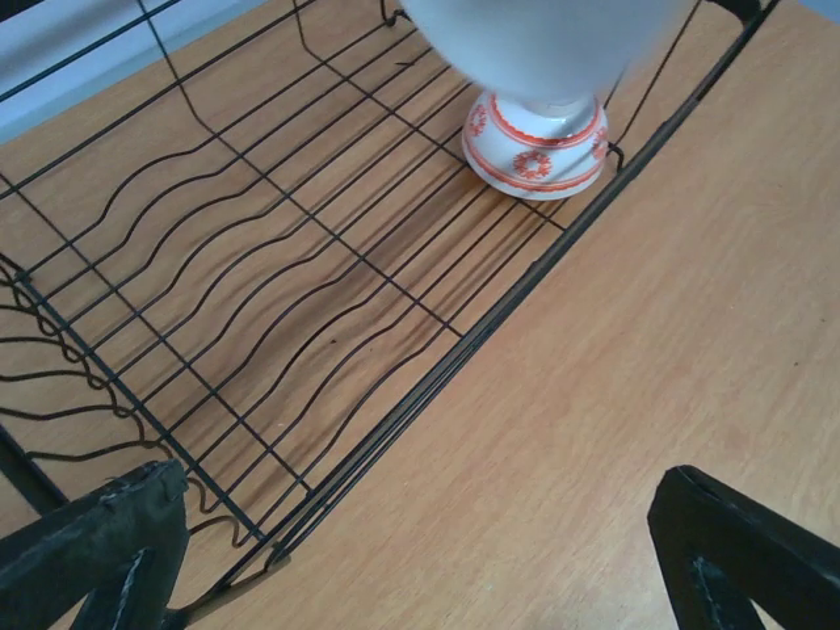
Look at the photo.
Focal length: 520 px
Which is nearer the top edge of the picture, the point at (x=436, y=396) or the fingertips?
The point at (x=436, y=396).
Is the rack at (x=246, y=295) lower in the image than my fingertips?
No.
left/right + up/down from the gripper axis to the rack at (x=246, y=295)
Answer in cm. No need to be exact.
Left 13 centimetres, then down 8 centimetres.
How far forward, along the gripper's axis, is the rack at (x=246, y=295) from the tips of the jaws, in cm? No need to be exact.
26 centimetres.
